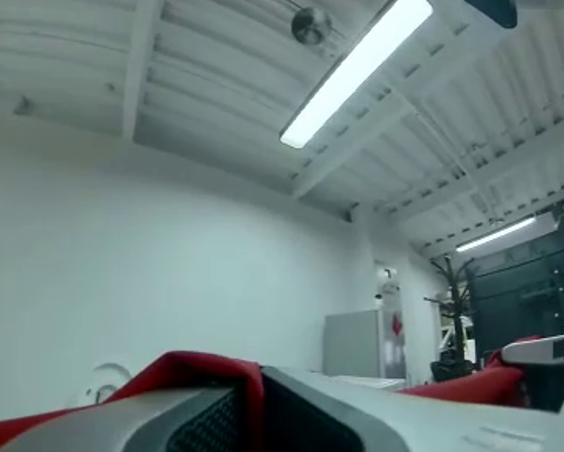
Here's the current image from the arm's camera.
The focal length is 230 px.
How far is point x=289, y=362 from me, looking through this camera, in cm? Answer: 167.3
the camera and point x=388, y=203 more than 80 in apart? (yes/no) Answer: yes
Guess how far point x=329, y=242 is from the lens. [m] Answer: 2.587
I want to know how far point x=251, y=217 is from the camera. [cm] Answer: 209.6
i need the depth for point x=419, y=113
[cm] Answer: 154.0
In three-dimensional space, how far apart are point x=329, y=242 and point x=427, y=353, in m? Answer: 2.089
